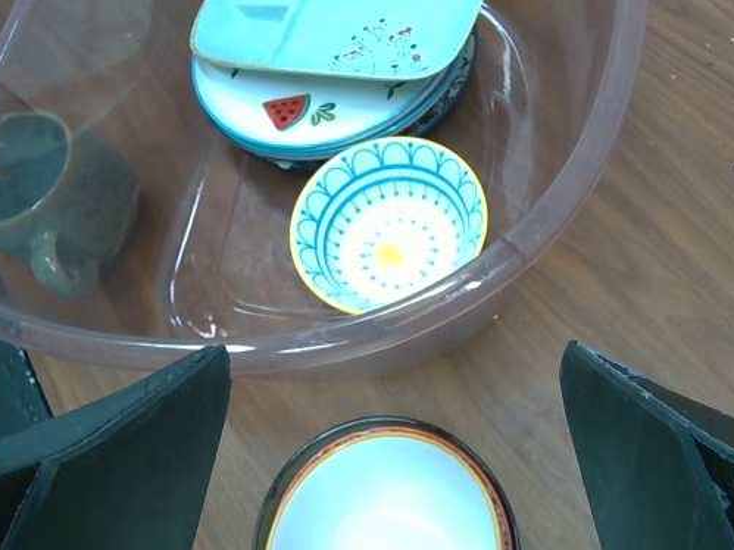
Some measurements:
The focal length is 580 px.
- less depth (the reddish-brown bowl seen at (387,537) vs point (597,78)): point (597,78)
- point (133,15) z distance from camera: 43.8 centimetres
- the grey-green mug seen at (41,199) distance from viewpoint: 37.5 centimetres
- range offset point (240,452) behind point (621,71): 13.7 centimetres
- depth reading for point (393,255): 39.0 centimetres
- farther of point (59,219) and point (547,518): point (59,219)
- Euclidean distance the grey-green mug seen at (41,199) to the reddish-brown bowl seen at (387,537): 29.4 centimetres
